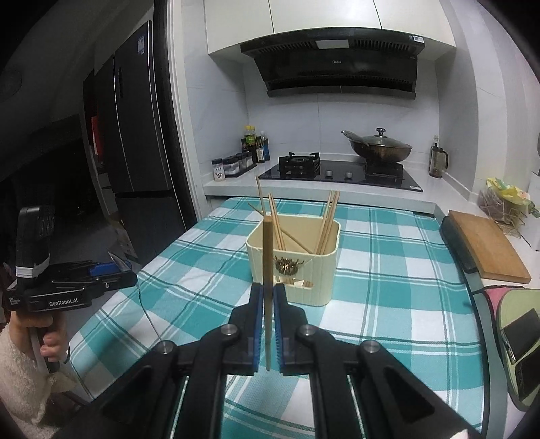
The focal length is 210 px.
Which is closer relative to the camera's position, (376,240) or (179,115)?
(376,240)

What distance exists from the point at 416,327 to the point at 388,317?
64 mm

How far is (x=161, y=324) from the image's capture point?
358mm

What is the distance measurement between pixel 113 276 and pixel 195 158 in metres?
0.83

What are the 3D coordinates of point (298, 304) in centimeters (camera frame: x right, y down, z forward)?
(6.1, 13.7, 38.0)

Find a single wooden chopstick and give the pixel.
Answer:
[267,290]

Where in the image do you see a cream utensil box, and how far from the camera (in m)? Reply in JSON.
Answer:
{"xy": [297, 260], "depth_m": 0.326}

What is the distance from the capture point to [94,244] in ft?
7.80

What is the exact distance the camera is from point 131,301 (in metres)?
0.41

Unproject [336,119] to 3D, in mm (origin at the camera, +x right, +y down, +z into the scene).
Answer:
(421, -686, 1054)

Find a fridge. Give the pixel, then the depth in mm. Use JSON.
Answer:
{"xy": [134, 152], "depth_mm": 978}

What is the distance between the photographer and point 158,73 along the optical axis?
637 mm

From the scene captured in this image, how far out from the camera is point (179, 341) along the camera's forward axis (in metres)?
0.32

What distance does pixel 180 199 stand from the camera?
97.2cm

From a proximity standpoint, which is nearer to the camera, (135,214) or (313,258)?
(313,258)

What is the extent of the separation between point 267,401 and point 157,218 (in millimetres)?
1205

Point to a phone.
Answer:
(519, 331)

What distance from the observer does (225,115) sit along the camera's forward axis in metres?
1.03

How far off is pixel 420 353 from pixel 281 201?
69.4 cm

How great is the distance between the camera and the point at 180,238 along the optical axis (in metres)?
0.65

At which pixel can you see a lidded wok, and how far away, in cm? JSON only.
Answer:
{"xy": [379, 149], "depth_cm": 72.5}

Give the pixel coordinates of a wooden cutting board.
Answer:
(486, 246)

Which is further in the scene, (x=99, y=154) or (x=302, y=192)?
(x=99, y=154)
